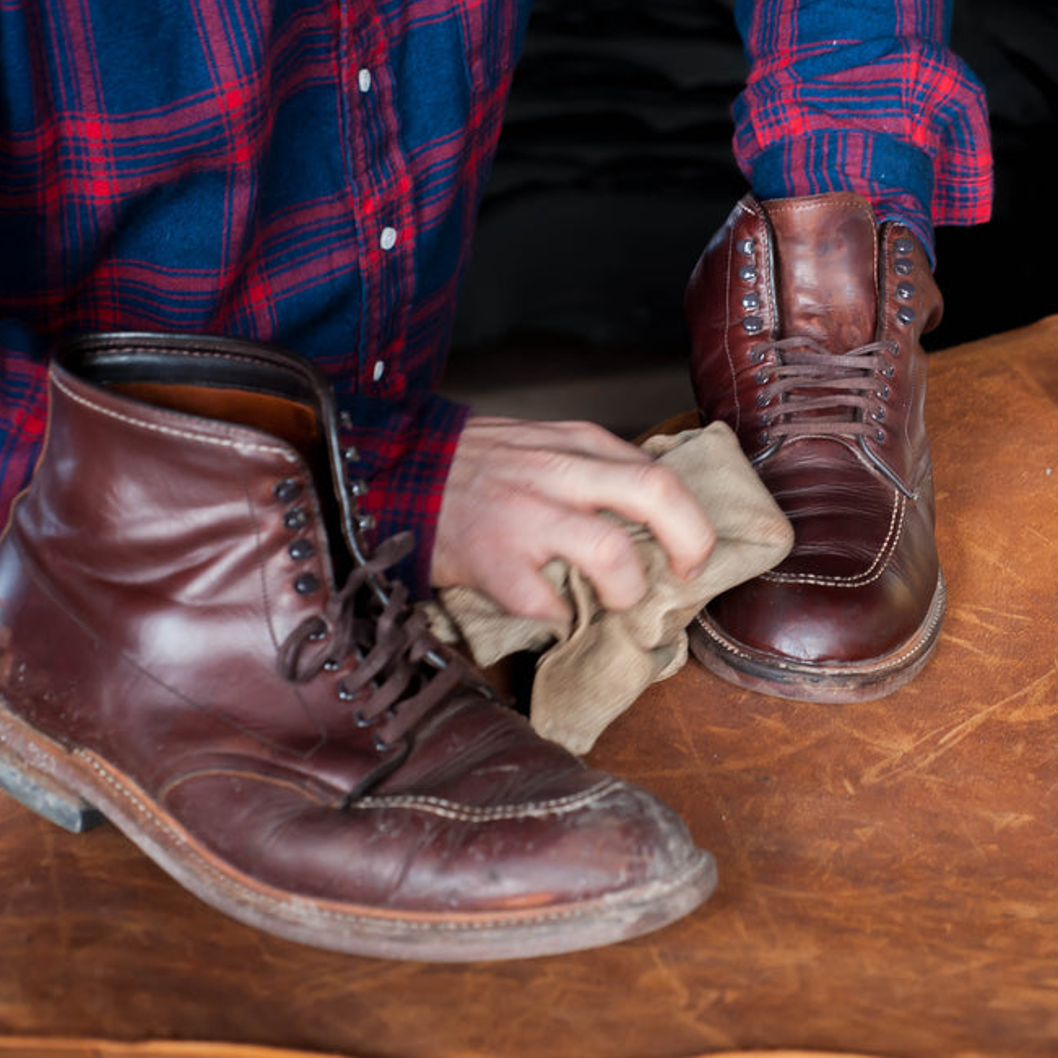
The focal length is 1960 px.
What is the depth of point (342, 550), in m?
0.703
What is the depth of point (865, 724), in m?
0.795
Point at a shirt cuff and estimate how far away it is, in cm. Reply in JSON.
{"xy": [403, 472], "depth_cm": 78.2}
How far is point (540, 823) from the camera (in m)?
0.666
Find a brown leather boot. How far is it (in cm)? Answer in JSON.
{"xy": [281, 686], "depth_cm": 68.1}
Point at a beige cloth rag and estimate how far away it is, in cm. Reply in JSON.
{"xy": [647, 628], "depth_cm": 78.1}
